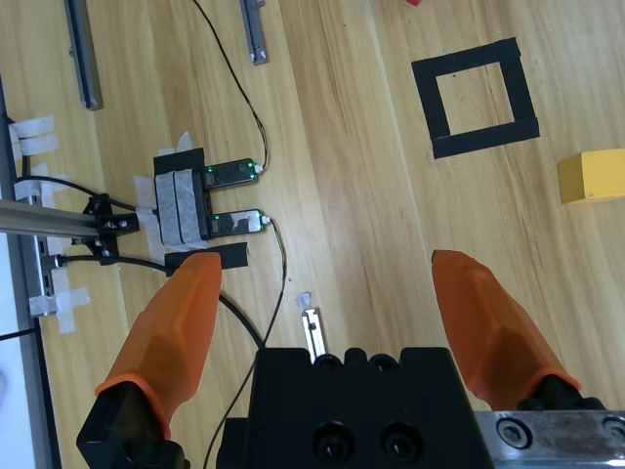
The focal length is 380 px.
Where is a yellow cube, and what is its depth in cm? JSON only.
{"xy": [591, 176], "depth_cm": 32.5}
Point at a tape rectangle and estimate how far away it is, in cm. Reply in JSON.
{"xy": [483, 142], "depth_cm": 37.2}
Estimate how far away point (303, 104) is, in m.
0.393
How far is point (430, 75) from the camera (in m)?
0.380
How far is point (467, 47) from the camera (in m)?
0.378
